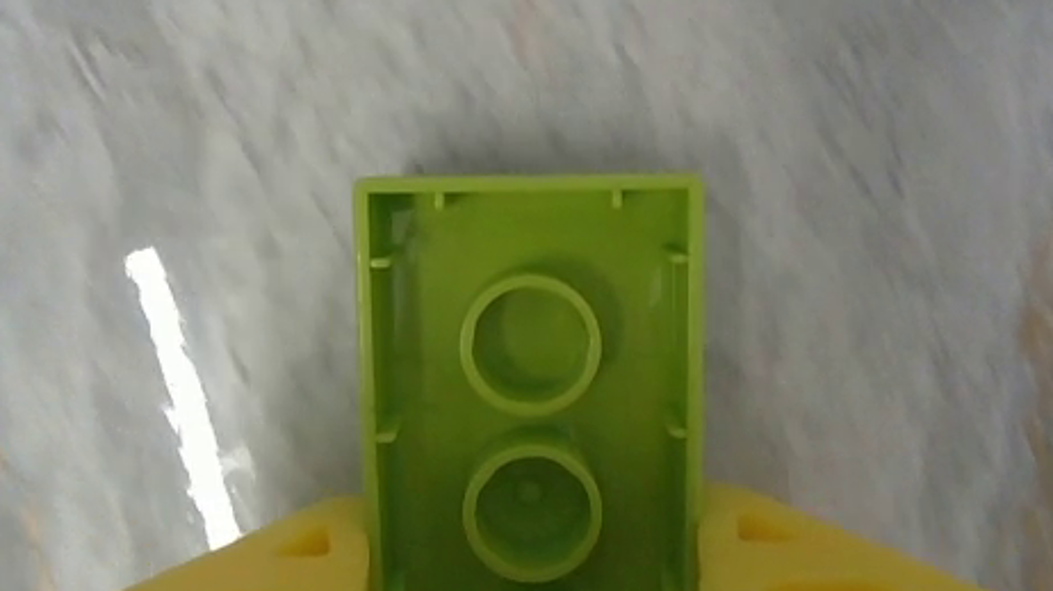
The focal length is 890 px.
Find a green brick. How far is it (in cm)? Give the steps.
Pixel: (527, 304)
Edges: (365, 462), (700, 462)
Apparent size = 700 - 365 = 335 px
Real size ≈ 3.0 cm
Distance from the camera = focal length × real size / apparent size = 890 × 3.0 / 335 = 8.0 cm
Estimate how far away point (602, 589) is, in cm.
8.6
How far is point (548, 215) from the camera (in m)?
0.084
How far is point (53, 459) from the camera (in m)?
0.096
